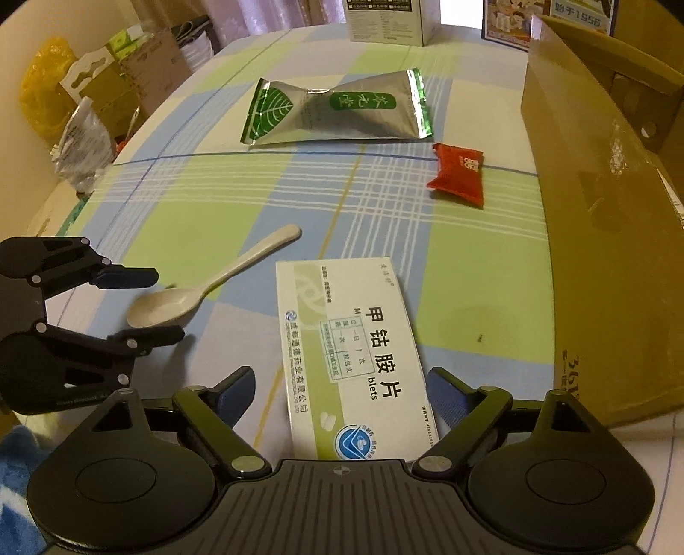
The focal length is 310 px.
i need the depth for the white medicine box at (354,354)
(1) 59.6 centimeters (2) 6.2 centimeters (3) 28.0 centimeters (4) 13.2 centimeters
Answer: (4) 13.2 centimeters
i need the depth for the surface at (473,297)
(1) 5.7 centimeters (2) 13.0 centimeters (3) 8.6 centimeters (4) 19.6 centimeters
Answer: (4) 19.6 centimeters
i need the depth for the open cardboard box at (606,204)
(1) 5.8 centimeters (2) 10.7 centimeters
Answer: (2) 10.7 centimeters
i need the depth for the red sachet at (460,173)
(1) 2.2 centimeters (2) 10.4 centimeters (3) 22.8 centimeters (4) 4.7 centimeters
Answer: (3) 22.8 centimeters
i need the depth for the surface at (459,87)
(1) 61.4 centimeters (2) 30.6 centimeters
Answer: (2) 30.6 centimeters
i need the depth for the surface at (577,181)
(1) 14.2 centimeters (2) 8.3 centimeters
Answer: (1) 14.2 centimeters
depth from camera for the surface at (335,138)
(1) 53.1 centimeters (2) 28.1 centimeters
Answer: (2) 28.1 centimeters
